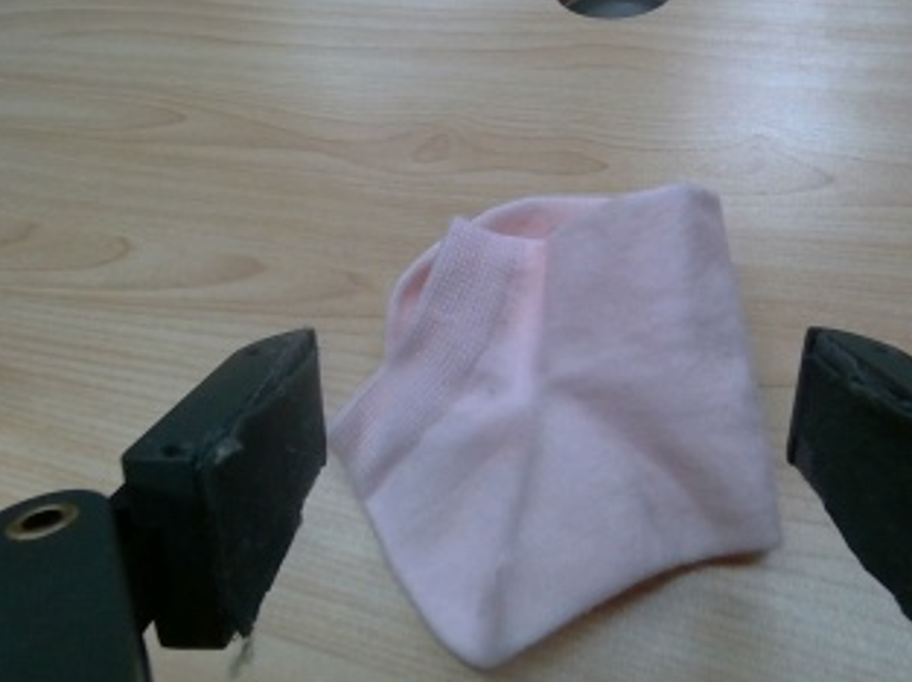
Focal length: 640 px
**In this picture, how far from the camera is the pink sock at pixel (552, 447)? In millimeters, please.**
135mm

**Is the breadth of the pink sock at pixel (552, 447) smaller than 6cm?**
nope

